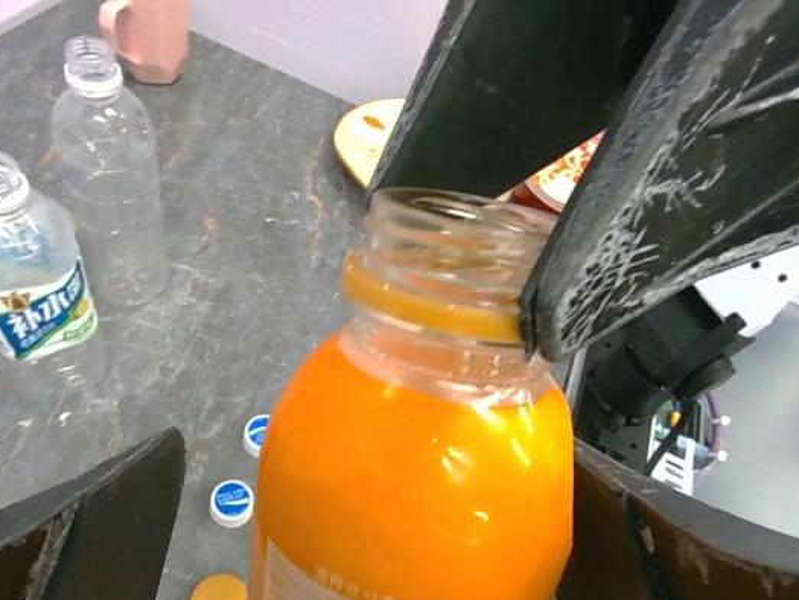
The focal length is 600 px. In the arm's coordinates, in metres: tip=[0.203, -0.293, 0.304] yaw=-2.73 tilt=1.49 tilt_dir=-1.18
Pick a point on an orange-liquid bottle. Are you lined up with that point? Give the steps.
Orange-liquid bottle: pixel (413, 521)
Where the gripper would land, going straight down: (356, 442)
Gap right in the image ≈ 0.000 m
Gap up in the image ≈ -0.039 m
Image right, in the arm's axes = (cos(yaw), sin(yaw)) = (cos(-2.73), sin(-2.73)) = (-0.916, -0.400)
Image up, in the arm's axes = (-sin(yaw), cos(yaw)) = (0.400, -0.916)
Move = gap right × image right + gap up × image up = 0.000 × (-0.916, -0.400) + (-0.039) × (0.400, -0.916) = (-0.016, 0.036) m
New position = tip + move = (0.203, -0.293) + (-0.016, 0.036) = (0.187, -0.257) m
Length of the move = √((-0.016)² + 0.036²) = 0.039 m
Lined up (within 0.02 m)? 0.039 ≥ 0.02, so no
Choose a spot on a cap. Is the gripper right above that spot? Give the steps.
Cap: pixel (230, 501)
Where the gripper would land, going straight down: (356, 442)
Gap right in the image ≈ -0.042 m
Gap up in the image ≈ 0.090 m (measured in the arm's xy plane; from this camera angle, the point appears below the landing spot)
Image right, in the arm's axes = (cos(yaw), sin(yaw)) = (cos(-2.73), sin(-2.73)) = (-0.916, -0.400)
Image up, in the arm's axes = (-sin(yaw), cos(yaw)) = (0.400, -0.916)
Move = gap right × image right + gap up × image up = -0.042 × (-0.916, -0.400) + 0.090 × (0.400, -0.916) = (0.074, -0.066) m
New position = tip + move = (0.203, -0.293) + (0.074, -0.066) = (0.277, -0.359) m
Length of the move = √(0.074² + (-0.066)²) = 0.099 m
Lined up (within 0.02 m)? 0.099 ≥ 0.02, so no
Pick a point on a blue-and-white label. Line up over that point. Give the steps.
Blue-and-white label: pixel (31, 323)
Where the gripper would land, going straight down: (356, 442)
Gap right in the image ≈ -0.169 m
Gap up in the image ≈ 0.157 m
Image right, in the arm's axes = (cos(yaw), sin(yaw)) = (cos(-2.73), sin(-2.73)) = (-0.916, -0.400)
Image up, in the arm's axes = (-sin(yaw), cos(yaw)) = (0.400, -0.916)
Move = gap right × image right + gap up × image up = -0.169 × (-0.916, -0.400) + 0.157 × (0.400, -0.916) = (0.218, -0.076) m
New position = tip + move = (0.203, -0.293) + (0.218, -0.076) = (0.421, -0.369) m
Length of the move = √(0.218² + (-0.076)²) = 0.231 m
Already lined up (within 0.02 m)? 0.231 ≥ 0.02, so no
